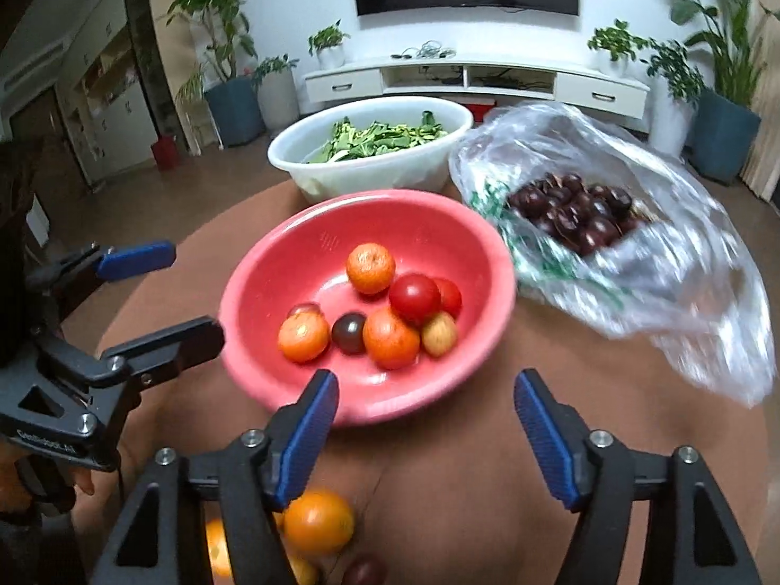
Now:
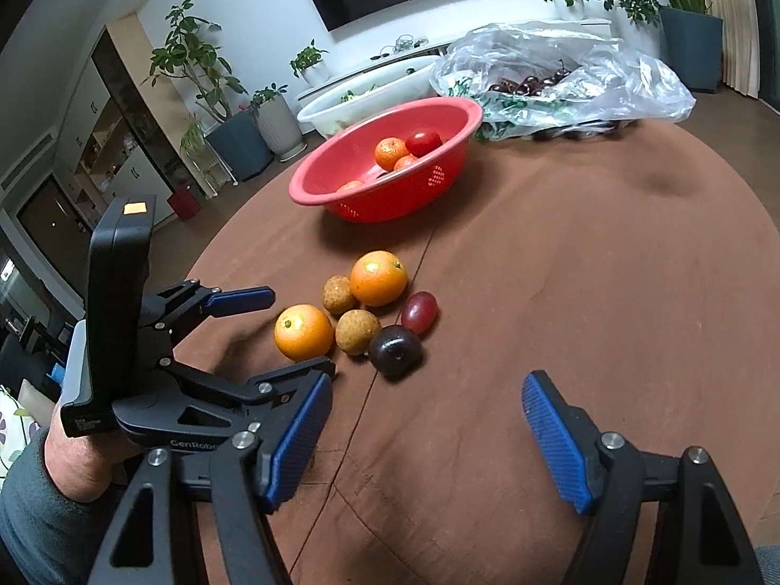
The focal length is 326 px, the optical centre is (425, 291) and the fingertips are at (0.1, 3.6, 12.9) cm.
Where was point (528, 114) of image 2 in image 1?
[573, 295]
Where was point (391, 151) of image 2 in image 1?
[368, 272]
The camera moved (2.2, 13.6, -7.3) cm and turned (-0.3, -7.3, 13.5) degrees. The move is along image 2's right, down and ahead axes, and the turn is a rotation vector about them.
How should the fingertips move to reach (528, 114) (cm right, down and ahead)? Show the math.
Same point in image 1: (573, 295)
Lens distortion: too large to triangulate
Depth by eye ≈ 25.3 cm
Right of the camera ≈ 9.3 cm
Down from the camera ≈ -16.0 cm
From the fingertips = (right, down, depth) - fingertips = (9.3, -16.0, 25.3) - (0.1, 3.6, 12.9) = (9.2, -19.6, 12.4) cm
Between the fingers? no
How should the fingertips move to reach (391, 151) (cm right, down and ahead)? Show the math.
Same point in image 1: (368, 272)
Lens distortion: too large to triangulate
Depth by eye ≈ 31.6 cm
Right of the camera ≈ -3.5 cm
Down from the camera ≈ -14.6 cm
From the fingertips = (right, down, depth) - fingertips = (-3.5, -14.6, 31.6) - (0.1, 3.6, 12.9) = (-3.6, -18.2, 18.7) cm
Between the fingers? no
